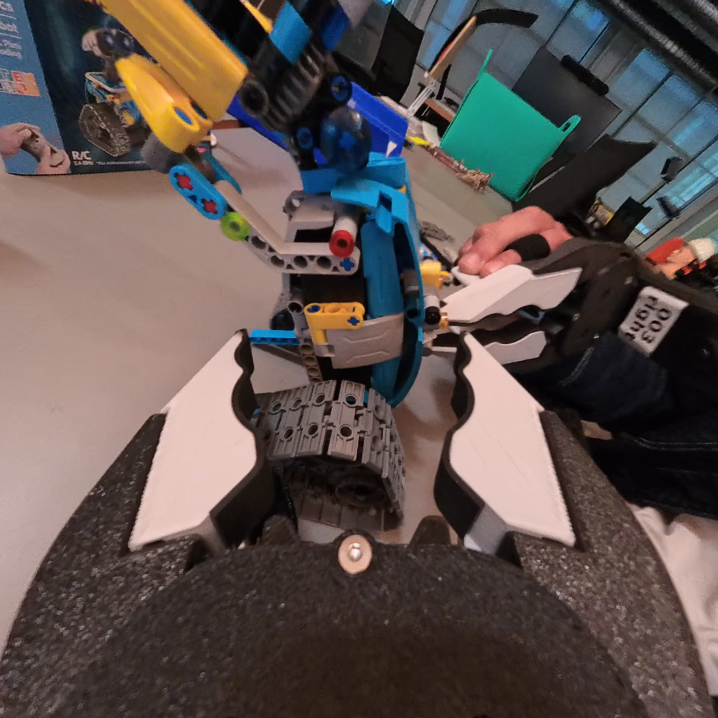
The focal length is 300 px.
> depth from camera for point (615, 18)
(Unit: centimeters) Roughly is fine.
415
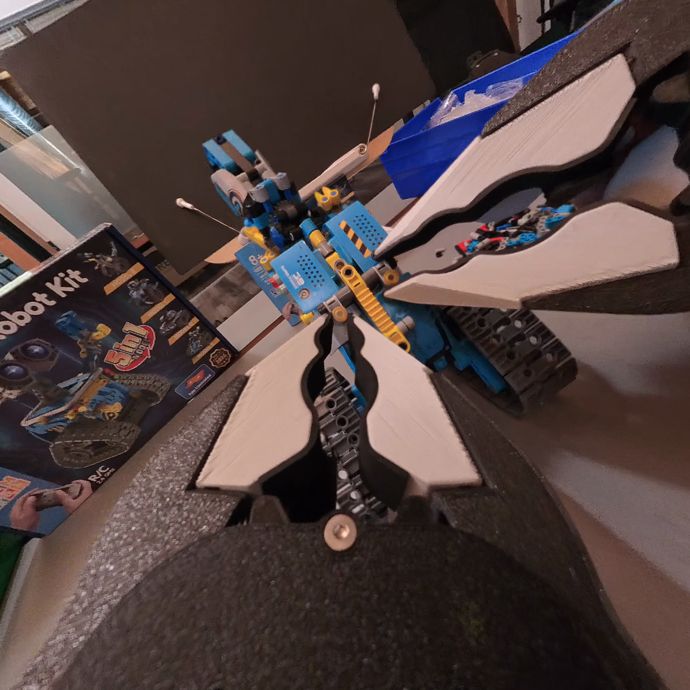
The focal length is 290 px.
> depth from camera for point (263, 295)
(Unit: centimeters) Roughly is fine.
58
